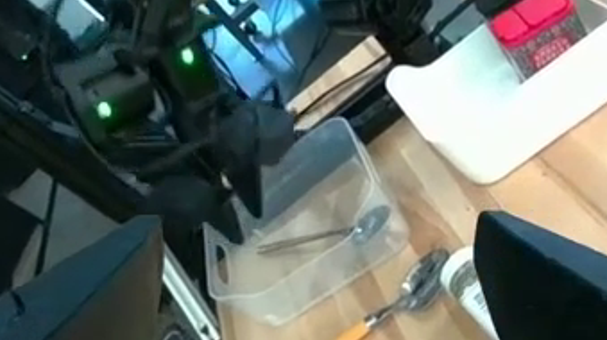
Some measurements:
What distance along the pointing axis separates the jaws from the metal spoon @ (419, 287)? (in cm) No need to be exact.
Still 33cm.
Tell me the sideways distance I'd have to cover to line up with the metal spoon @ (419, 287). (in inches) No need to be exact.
4in to the right, more or less.
